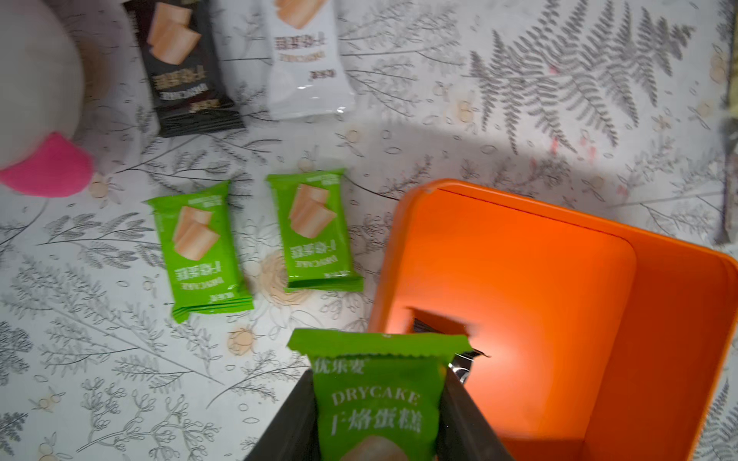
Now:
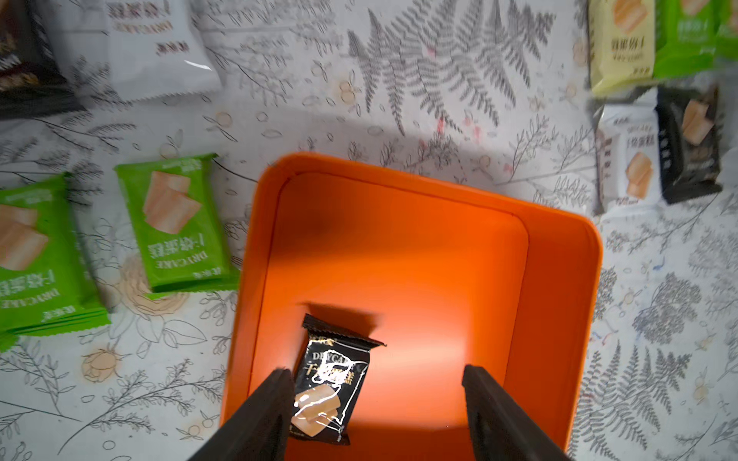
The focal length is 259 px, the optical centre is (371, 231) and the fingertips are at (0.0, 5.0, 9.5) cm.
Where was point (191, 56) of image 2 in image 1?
[336, 81]
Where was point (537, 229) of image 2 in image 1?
[653, 257]
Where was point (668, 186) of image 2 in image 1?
out of view
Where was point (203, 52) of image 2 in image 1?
[345, 77]
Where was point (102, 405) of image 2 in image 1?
[240, 374]
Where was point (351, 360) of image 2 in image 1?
[455, 366]
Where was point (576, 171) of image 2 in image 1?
[699, 196]
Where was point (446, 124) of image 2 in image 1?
[560, 143]
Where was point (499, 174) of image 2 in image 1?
[612, 197]
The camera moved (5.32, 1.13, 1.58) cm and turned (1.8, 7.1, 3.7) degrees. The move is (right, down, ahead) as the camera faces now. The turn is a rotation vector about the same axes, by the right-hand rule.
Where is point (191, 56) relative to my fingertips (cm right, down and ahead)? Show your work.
Match in image 1: (336, 81)
Lens distortion: small
Without the rotation = (336, 81) rotated by (-1.8, -7.1, -3.7) degrees = (294, 91)
Disparity in x = 294 - 191 = 103 px
Pixels from centre = 294 - 371 = -77 px
Depth = (focal length * move right - pixels from centre * move ahead) / disparity = (259 * 5.32 - (-77) * 1.58) / 103 = (1377.88 - (-121.66)) / 103 = 1499.54 / 103 = 14.6 cm
Right of the camera ≈ -10.2 cm
Down from the camera ≈ -9.3 cm
From the fingertips = (right, down, depth) - fingertips = (-10.2, -9.3, 14.6) - (0.0, 5.0, 9.5) = (-10.2, -14.3, 5.1) cm
Between the fingers? no
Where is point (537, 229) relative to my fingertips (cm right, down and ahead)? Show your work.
Match in image 1: (653, 257)
Lens distortion: small
Without the rotation = (653, 257) rotated by (-1.8, -7.1, -3.7) degrees = (593, 247)
Disparity in x = 593 - 537 = 56 px
Pixels from centre = 593 - 371 = 222 px
Depth = (focal length * move right - pixels from centre * move ahead) / disparity = (259 * 5.32 - 222 * 1.58) / 56 = (1377.88 - 350.76) / 56 = 1027.12 / 56 = 18.3 cm
Right of the camera = (x - centre x) * depth / focal length = (537 - 371) * 18.3 / 259 = 11.7 cm
Down from the camera = (y - centre y) * depth / focal length = (229 - 231) * 18.3 / 259 = -0.1 cm
From the fingertips = (right, down, depth) - fingertips = (11.7, -0.1, 18.3) - (0.0, 5.0, 9.5) = (11.7, -5.1, 8.8) cm
Between the fingers? no
